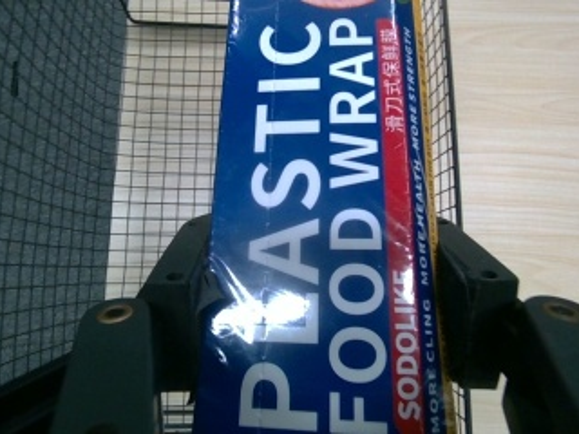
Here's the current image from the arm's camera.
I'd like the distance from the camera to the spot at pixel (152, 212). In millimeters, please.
Looks like 351 mm.

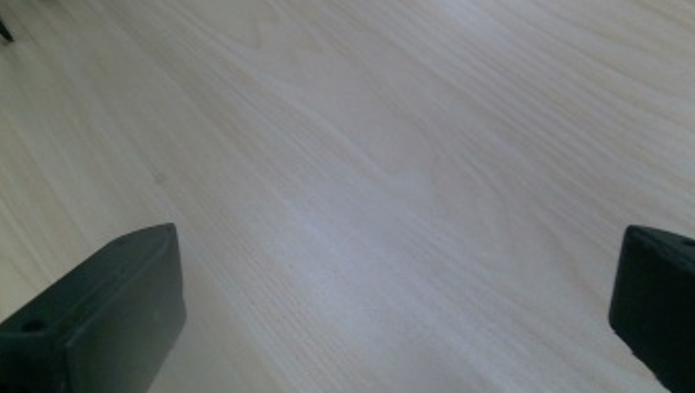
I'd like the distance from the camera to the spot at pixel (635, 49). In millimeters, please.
Looks like 232 mm.

